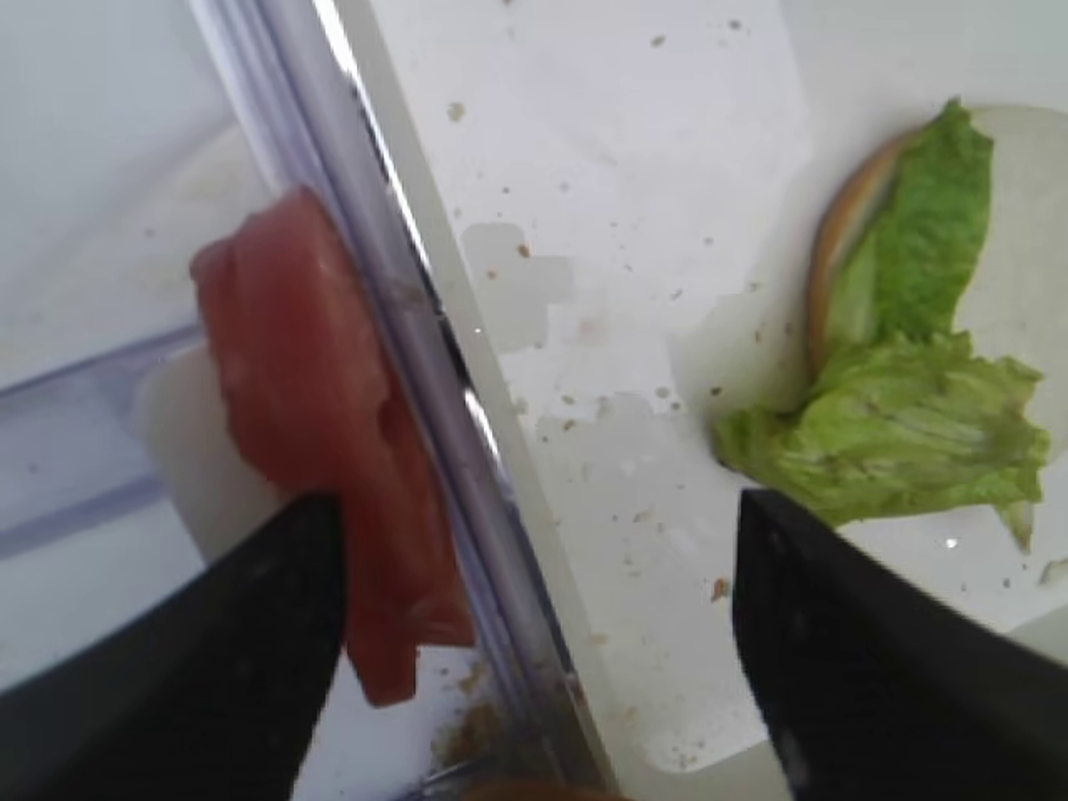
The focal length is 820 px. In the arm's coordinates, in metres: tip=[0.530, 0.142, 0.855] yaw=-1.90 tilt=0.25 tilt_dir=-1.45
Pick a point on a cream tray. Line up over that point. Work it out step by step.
Cream tray: pixel (576, 392)
Where the gripper would land: (466, 400)
Offset right in the picture ≈ 0.027 m
Offset up in the picture ≈ 0.000 m
Picture right, in the arm's axes = (cos(yaw), sin(yaw)) = (cos(-1.90), sin(-1.90)) = (-0.323, -0.946)
Picture up, in the arm's axes = (-sin(yaw), cos(yaw)) = (0.946, -0.323)
Move = offset right * picture right + offset up * picture up = 0.027 * (-0.323, -0.946) + 0.000 * (0.946, -0.323) = (-0.009, -0.026) m
Target = tip + move = (0.530, 0.142) + (-0.009, -0.026) = (0.521, 0.116) m
Length of the move = sqrt((-0.009)^2 + (-0.026)^2) = 0.028 m
Already lined up (within 0.02 m)? 0.028 >= 0.02, so no
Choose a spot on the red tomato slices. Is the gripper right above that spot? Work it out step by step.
Red tomato slices: pixel (309, 419)
Where the gripper would land: (466, 400)
Offset right in the picture ≈ -0.033 m
Offset up in the picture ≈ 0.018 m, ignoring height (the point only appears below the landing spot because of the viewpoint)
Picture right, in the arm's axes = (cos(yaw), sin(yaw)) = (cos(-1.90), sin(-1.90)) = (-0.323, -0.946)
Picture up, in the arm's axes = (-sin(yaw), cos(yaw)) = (0.946, -0.323)
Move = offset right * picture right + offset up * picture up = -0.033 * (-0.323, -0.946) + 0.018 * (0.946, -0.323) = (0.028, 0.025) m
Target = tip + move = (0.530, 0.142) + (0.028, 0.025) = (0.558, 0.167) m
Length of the move = sqrt(0.028^2 + 0.025^2) = 0.038 m
Lined up (within 0.02 m)? 0.038 >= 0.02, so no
